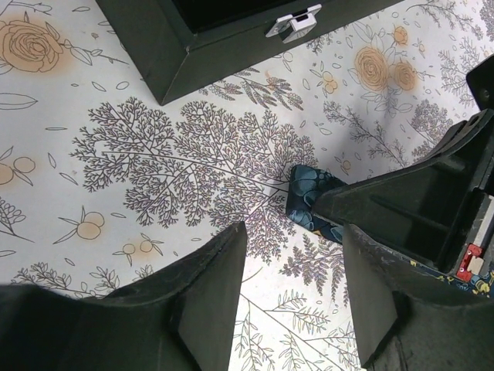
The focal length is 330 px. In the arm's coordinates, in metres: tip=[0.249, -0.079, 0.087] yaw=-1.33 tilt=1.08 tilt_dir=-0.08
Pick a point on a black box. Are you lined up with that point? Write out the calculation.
Black box: at (193, 40)
Spot straight below the gripper: (233, 230)
Error right in the image ≈ -0.047 m
Error up in the image ≈ 0.077 m
Image right, in the arm's axes = (cos(yaw), sin(yaw)) = (cos(-1.33), sin(-1.33)) = (0.238, -0.971)
Image up, in the arm's axes = (-sin(yaw), cos(yaw)) = (0.971, 0.238)
Move = error right × image right + error up × image up = -0.047 × (0.238, -0.971) + 0.077 × (0.971, 0.238) = (0.064, 0.064) m
New position = tip + move = (0.249, -0.079) + (0.064, 0.064) = (0.313, -0.015) m
Distance to move = √(0.064² + 0.064²) = 0.091 m
Lined up (within 0.02 m)? 0.091 ≥ 0.02, so no
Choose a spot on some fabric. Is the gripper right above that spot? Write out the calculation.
Fabric: at (113, 177)
Spot straight below the gripper: (233, 230)
Error right in the image ≈ -0.071 m
Error up in the image ≈ 0.030 m
Image right, in the arm's axes = (cos(yaw), sin(yaw)) = (cos(-1.33), sin(-1.33)) = (0.238, -0.971)
Image up, in the arm's axes = (-sin(yaw), cos(yaw)) = (0.971, 0.238)
Move = error right × image right + error up × image up = -0.071 × (0.238, -0.971) + 0.030 × (0.971, 0.238) = (0.012, 0.076) m
New position = tip + move = (0.249, -0.079) + (0.012, 0.076) = (0.261, -0.003) m
Distance to move = √(0.012² + 0.076²) = 0.077 m
Lined up (within 0.02 m)? 0.077 ≥ 0.02, so no
